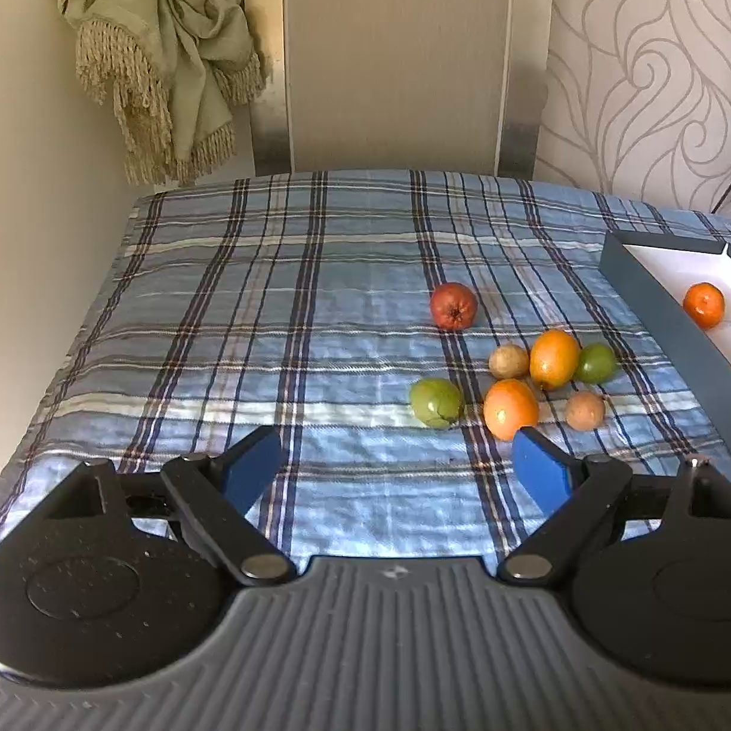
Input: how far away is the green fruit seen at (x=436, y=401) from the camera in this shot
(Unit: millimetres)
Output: 234 millimetres
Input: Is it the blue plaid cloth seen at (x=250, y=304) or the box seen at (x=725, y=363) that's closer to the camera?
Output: the box
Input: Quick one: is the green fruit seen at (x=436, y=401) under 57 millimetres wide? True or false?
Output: true
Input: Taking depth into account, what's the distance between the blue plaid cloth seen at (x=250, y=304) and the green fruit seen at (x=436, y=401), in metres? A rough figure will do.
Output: 0.18 metres
